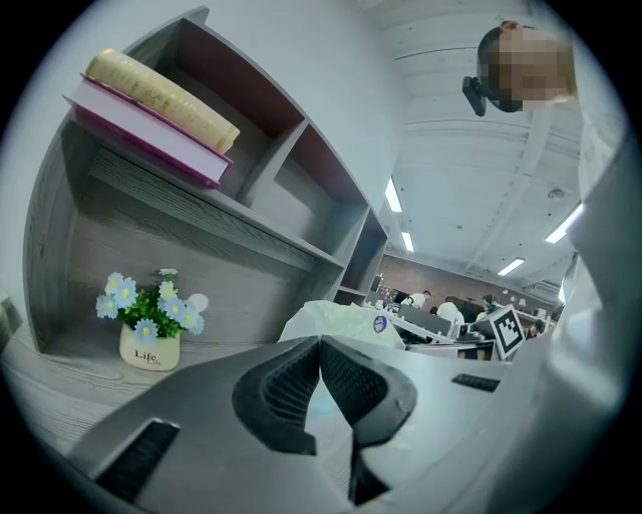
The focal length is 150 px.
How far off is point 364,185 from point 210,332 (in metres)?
0.808

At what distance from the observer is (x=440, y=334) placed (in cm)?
181.6

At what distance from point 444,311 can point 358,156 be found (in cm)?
407.5

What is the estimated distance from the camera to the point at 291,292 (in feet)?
1.613

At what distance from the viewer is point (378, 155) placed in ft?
2.307

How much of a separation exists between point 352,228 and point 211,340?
0.527 m

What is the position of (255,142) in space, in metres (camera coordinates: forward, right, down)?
(0.286, -0.155, -0.268)

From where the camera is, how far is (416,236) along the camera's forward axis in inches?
149.47

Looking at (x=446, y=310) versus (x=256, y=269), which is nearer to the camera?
(x=256, y=269)

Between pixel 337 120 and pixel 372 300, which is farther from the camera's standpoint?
pixel 372 300

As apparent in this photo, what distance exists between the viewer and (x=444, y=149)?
4.429 feet

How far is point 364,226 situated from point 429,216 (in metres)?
3.086

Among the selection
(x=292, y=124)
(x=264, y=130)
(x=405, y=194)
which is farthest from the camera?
(x=405, y=194)

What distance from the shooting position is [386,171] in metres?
0.808

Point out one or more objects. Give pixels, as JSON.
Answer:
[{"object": "pack", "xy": [345, 319]}]

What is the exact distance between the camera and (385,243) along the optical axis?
0.656m

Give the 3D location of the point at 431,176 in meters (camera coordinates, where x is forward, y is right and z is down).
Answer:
(1.853, 1.676, -1.234)

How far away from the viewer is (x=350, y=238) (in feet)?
1.525
